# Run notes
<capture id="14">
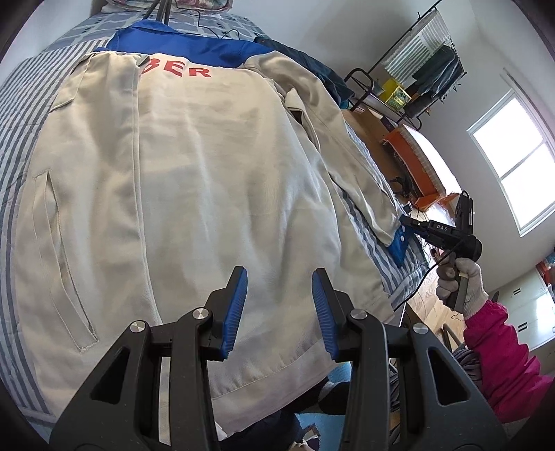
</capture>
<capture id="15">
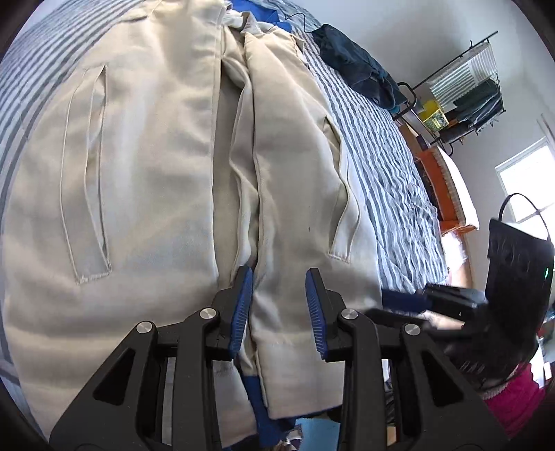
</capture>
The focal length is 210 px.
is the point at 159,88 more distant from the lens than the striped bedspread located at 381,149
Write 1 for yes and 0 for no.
0
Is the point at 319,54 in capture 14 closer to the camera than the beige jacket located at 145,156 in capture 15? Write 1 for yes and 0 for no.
0
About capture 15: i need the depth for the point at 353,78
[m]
About 0.414 m.
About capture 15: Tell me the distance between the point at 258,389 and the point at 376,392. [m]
About 0.088 m.
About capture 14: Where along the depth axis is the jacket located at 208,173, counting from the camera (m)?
About 0.232 m.
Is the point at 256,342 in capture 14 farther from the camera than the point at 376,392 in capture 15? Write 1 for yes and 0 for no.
1
